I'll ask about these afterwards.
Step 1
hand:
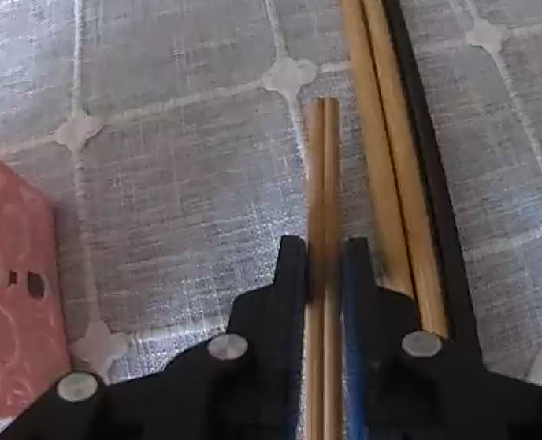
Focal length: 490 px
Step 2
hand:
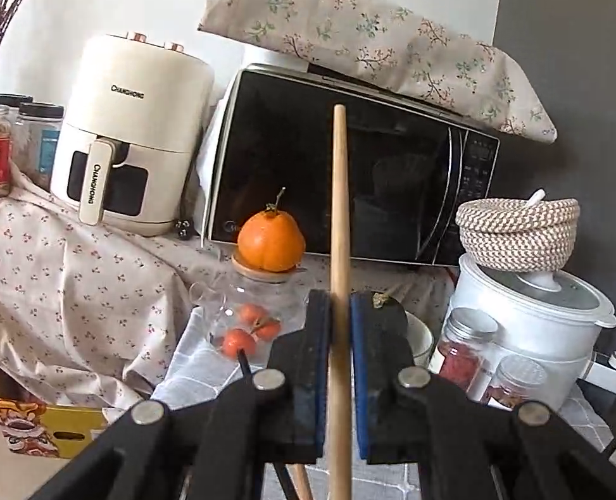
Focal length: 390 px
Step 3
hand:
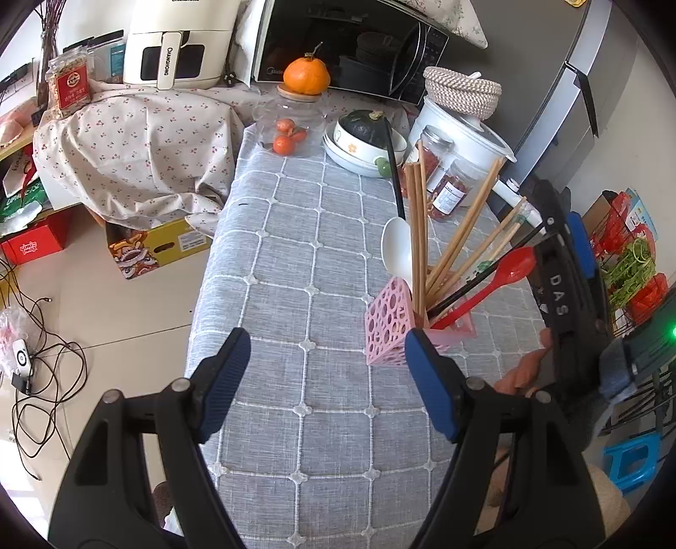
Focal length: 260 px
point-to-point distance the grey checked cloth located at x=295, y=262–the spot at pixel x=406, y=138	560 millimeters
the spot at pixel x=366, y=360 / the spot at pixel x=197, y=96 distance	535 millimeters
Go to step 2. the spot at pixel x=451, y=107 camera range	527 millimeters
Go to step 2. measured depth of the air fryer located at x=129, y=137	498 millimeters
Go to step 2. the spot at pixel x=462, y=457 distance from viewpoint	56 millimeters
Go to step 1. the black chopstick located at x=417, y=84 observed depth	142 millimeters
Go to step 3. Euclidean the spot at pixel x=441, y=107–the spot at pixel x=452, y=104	27 millimeters
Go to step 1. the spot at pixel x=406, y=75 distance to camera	143 millimeters
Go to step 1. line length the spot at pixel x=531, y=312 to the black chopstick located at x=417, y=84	78 millimeters
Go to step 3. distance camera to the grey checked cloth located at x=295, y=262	321 millimeters
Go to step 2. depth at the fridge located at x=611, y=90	507 millimeters
